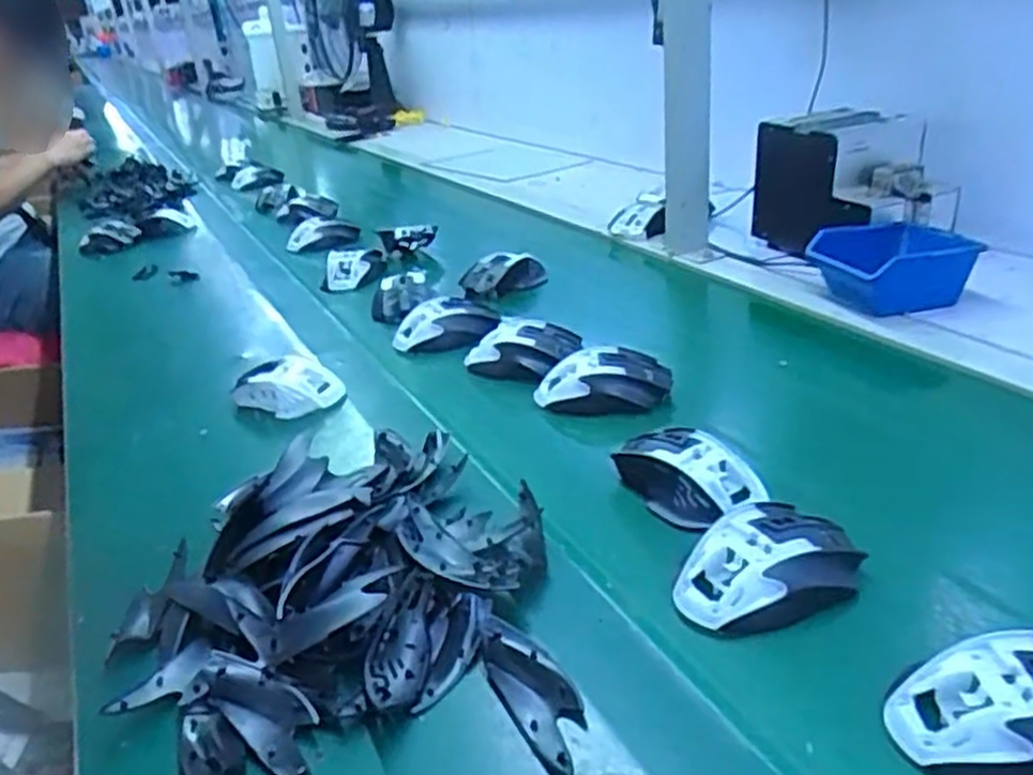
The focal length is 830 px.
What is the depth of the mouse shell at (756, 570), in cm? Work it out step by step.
Edges: (673, 605), (845, 531)
True size ≈ 10.9 cm
Apparent size = √((845 - 673)² + (605 - 531)²) = 187 px
Depth = focal length · true size / apparent size = 830 · 10.9 / 187 = 48.4 cm
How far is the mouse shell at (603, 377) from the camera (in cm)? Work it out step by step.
Edges: (535, 389), (672, 388)
True size ≈ 11.7 cm
Apparent size = √((672 - 535)² + (389 - 388)²) = 137 px
Depth = focal length · true size / apparent size = 830 · 11.7 / 137 = 70.9 cm
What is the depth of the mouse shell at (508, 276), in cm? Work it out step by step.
Edges: (459, 286), (542, 263)
True size ≈ 10.2 cm
Apparent size = √((542 - 459)² + (286 - 263)²) = 86 px
Depth = focal length · true size / apparent size = 830 · 10.2 / 86 = 98.4 cm
